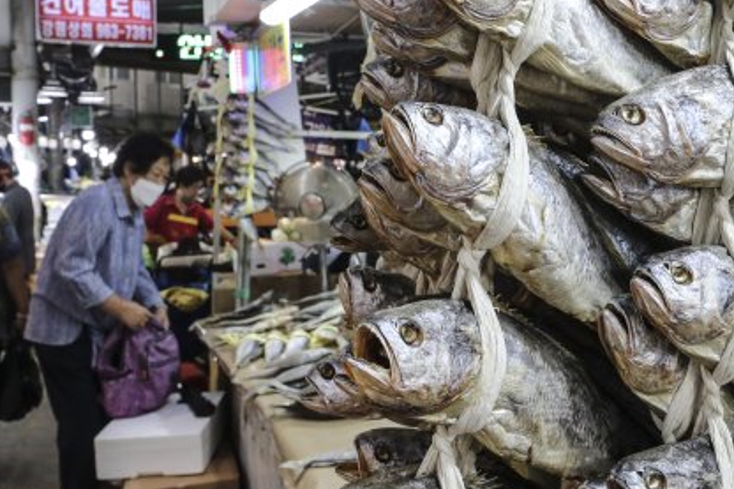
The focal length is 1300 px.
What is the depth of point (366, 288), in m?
2.537
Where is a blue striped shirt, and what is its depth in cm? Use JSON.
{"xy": [90, 267], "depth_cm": 458.5}
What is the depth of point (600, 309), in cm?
240.6
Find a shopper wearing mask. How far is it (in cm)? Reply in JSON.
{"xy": [94, 308], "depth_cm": 468.5}
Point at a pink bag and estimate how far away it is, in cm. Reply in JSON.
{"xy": [136, 369], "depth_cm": 473.0}
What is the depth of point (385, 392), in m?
2.297
